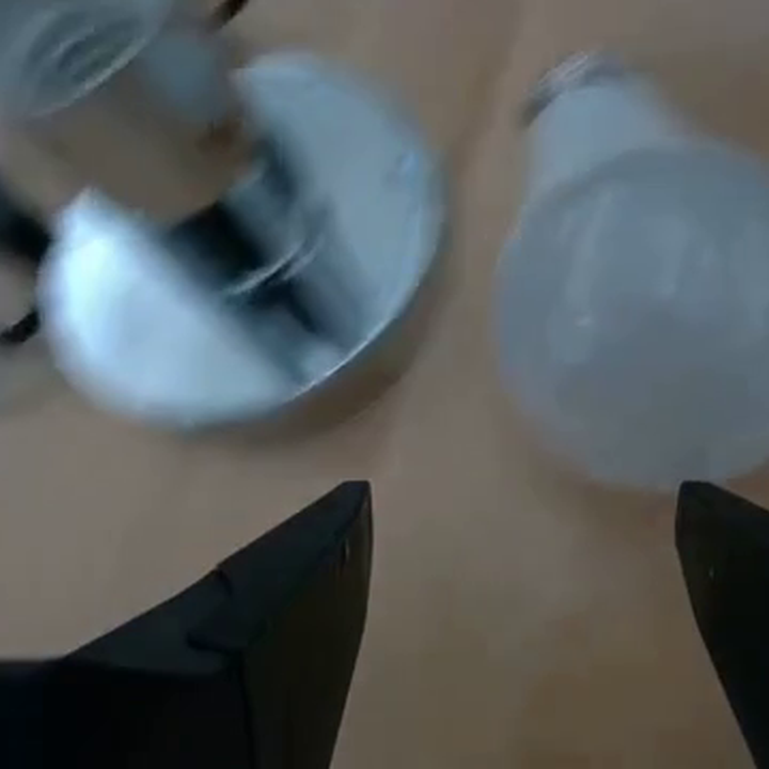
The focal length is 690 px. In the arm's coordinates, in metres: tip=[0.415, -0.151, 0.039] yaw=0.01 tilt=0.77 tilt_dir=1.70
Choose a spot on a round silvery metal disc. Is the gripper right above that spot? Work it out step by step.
Round silvery metal disc: at (250, 270)
Spot straight below the gripper: (528, 555)
Offset right in the image ≈ -0.059 m
Offset up in the image ≈ 0.062 m
Image right, in the arm's axes = (cos(yaw), sin(yaw)) = (cos(0.01), sin(0.01)) = (1.000, 0.010)
Image up, in the arm's axes = (-sin(yaw), cos(yaw)) = (-0.010, 1.000)
Move = offset right × image right + offset up × image up = -0.059 × (1.000, 0.010) + 0.062 × (-0.010, 1.000) = (-0.060, 0.061) m
Goal = tip + move = (0.415, -0.151) + (-0.060, 0.061) = (0.355, -0.090) m
Distance to move = √((-0.060)² + 0.061²) = 0.086 m
Lined up (within 0.02 m)? 0.086 ≥ 0.02, so no
